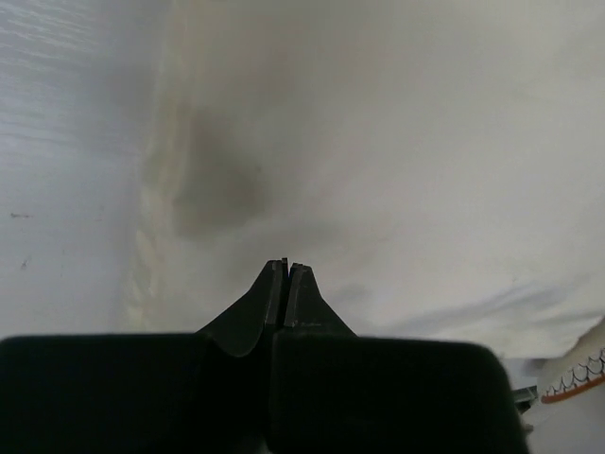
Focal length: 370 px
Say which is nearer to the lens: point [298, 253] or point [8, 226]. point [8, 226]
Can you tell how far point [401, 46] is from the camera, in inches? 5.4 inches
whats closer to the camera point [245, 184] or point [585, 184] point [245, 184]
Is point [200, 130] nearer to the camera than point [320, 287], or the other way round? point [200, 130]
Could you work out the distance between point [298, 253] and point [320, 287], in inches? 1.5 inches
